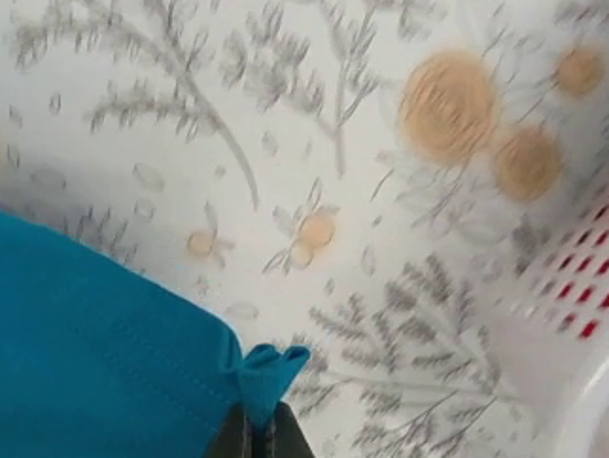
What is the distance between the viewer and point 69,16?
23.1 cm

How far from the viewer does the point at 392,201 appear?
27.8 centimetres

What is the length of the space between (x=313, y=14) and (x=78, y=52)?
7.8 cm

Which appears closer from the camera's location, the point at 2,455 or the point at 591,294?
the point at 2,455

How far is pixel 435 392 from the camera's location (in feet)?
0.99

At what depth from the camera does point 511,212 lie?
0.30m

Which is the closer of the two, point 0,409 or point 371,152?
point 0,409

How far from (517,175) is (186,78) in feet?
0.43

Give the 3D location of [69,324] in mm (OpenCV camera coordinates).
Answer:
(-66, 27, 203)

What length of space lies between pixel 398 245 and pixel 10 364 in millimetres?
146

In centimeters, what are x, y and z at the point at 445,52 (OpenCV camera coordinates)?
(4.9, -6.2, 27.5)

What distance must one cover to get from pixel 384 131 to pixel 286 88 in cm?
4.0

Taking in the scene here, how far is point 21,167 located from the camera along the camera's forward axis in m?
0.23

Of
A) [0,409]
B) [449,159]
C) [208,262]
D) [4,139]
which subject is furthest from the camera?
[449,159]

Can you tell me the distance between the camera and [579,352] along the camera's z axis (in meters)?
0.21

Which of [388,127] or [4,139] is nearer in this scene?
[4,139]

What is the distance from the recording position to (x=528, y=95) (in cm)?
28.9

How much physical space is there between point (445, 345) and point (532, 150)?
3.23 inches

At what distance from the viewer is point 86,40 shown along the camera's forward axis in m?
0.23

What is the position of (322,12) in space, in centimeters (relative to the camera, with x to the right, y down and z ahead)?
(0.6, -7.1, 25.7)

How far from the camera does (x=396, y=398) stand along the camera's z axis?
295mm

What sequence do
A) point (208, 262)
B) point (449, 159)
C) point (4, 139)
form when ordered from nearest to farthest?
point (4, 139) < point (208, 262) < point (449, 159)

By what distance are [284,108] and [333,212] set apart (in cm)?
4.1
